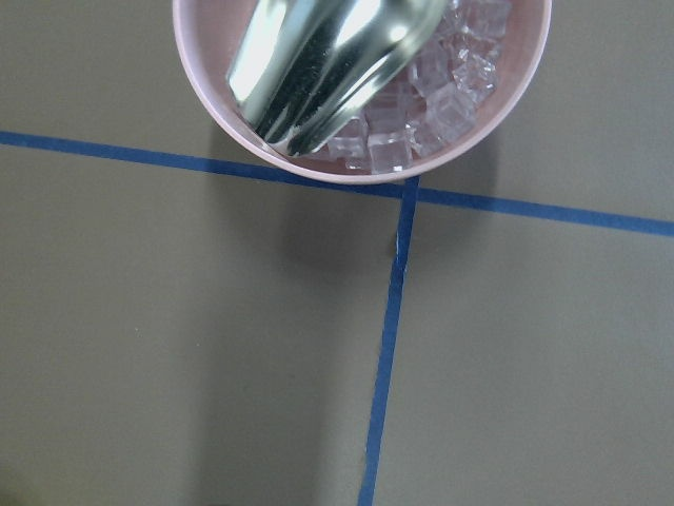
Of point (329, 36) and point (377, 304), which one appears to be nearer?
point (329, 36)

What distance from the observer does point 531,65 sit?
0.254 metres

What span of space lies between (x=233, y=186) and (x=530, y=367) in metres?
0.243

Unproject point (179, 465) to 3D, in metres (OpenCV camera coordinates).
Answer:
(-0.111, 0.150, 0.341)

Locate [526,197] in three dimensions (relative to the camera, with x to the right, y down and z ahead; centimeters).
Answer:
(13.1, -3.8, 34.0)

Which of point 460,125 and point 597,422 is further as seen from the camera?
point 597,422

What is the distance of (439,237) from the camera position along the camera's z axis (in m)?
0.341

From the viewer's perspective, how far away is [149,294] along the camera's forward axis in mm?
352

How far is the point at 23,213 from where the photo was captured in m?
0.362

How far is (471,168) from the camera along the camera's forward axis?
34.4cm

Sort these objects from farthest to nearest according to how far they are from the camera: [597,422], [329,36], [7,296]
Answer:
1. [7,296]
2. [597,422]
3. [329,36]

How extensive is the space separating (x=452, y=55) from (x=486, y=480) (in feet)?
0.910

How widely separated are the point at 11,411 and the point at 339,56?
33.7 cm

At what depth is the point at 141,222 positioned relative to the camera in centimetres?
35.6

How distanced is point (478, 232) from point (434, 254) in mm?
34

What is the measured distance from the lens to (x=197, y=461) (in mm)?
341

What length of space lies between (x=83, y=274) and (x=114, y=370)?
0.241 feet

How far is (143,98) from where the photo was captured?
1.189 ft

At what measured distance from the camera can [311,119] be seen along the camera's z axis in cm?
28.5

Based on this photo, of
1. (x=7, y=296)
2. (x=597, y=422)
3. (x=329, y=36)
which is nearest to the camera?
(x=329, y=36)

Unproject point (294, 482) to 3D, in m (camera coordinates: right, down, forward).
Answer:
(-0.030, 0.159, 0.336)

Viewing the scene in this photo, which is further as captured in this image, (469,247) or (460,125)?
(469,247)

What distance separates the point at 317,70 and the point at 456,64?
0.283 ft
